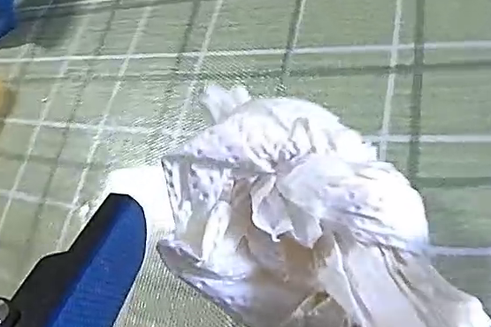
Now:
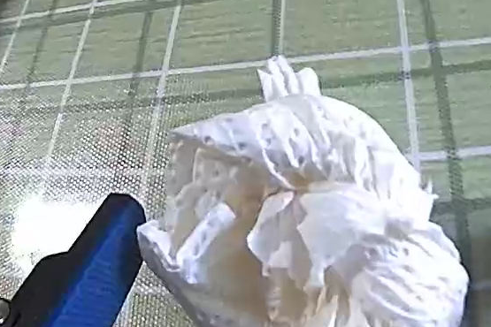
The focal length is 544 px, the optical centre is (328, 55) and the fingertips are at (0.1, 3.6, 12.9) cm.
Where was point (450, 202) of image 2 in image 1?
[409, 179]
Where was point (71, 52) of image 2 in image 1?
[131, 32]
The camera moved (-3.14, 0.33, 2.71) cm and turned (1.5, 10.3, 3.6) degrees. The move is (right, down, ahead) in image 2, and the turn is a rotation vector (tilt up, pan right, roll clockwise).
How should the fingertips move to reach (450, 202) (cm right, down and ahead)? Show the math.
Match in image 1: (409, 179)
Lens distortion: small
Corrected for the turn = (409, 179) rotated by (-1.5, -10.3, -3.6) degrees = (319, 190)
Parallax in x = 319 - 450 = -131 px
Pixels from centre = 319 - 328 = -9 px
Depth = (focal length * move right - pixels from centre * move ahead) / parallax = (544 * (-3.14) - (-9) * 2.71) / (-131) = (-1708.16 - (-24.39)) / (-131) = -1683.77 / (-131) = 12.9 cm
Right of the camera ≈ 3.0 cm
Down from the camera ≈ 3.7 cm
Offset = (right, down, depth) - fingertips = (3.0, 3.7, 12.9) - (0.1, 3.6, 12.9) = (2.9, 0.1, 0.0) cm
Between the fingers? maybe
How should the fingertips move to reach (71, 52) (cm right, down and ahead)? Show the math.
Match in image 1: (131, 32)
Lens distortion: too large to triangulate
Depth ≈ 17.2 cm
Right of the camera ≈ -8.8 cm
Down from the camera ≈ -0.1 cm
Offset = (right, down, depth) - fingertips = (-8.8, -0.1, 17.2) - (0.1, 3.6, 12.9) = (-8.9, -3.7, 4.3) cm
Between the fingers? no
